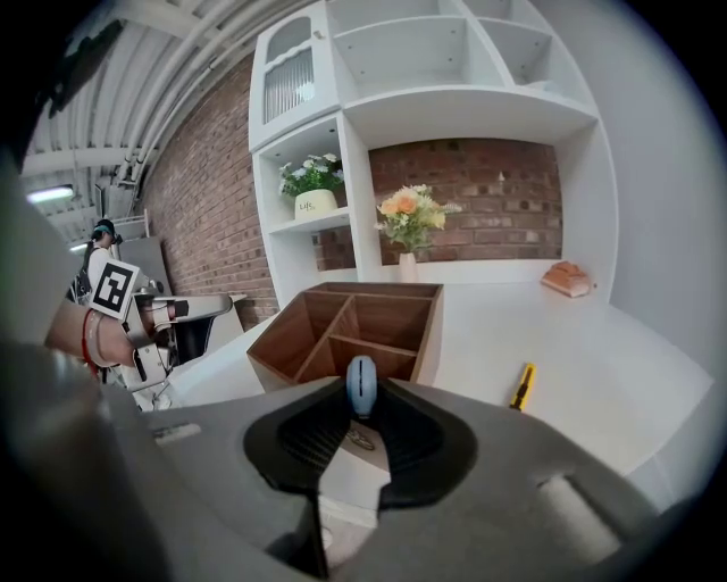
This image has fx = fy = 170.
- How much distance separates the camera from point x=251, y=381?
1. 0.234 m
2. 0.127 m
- 1
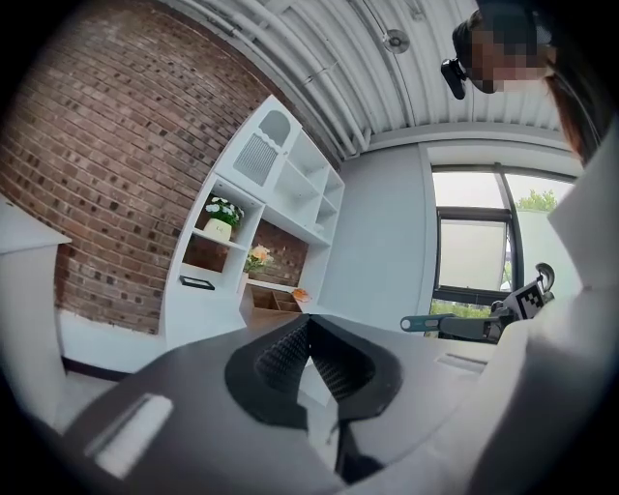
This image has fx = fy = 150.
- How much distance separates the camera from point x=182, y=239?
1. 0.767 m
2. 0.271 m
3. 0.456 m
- 3
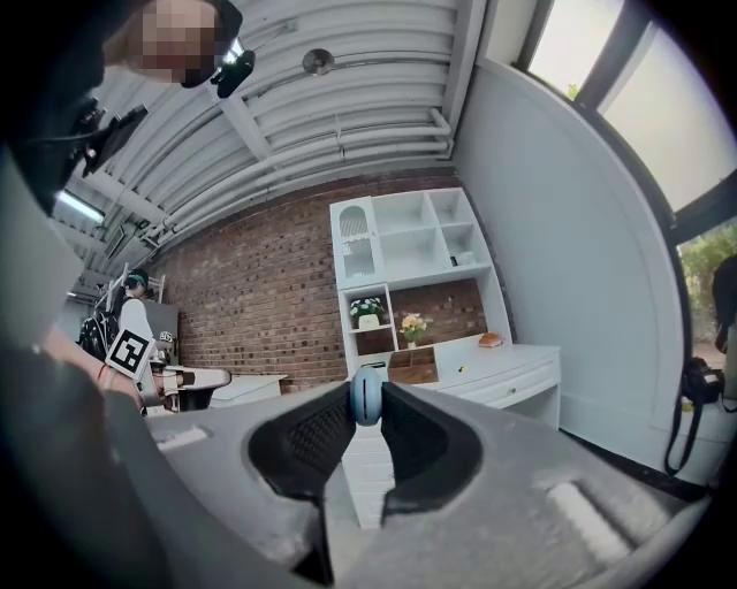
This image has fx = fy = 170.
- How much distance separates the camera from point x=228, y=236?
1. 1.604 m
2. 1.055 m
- 1
